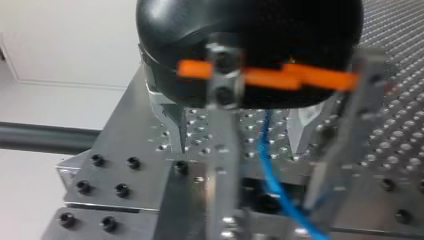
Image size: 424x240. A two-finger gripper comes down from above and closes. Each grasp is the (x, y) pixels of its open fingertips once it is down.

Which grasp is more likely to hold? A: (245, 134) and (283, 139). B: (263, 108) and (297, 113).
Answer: A

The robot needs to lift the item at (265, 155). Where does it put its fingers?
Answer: [[248, 141], [279, 145]]

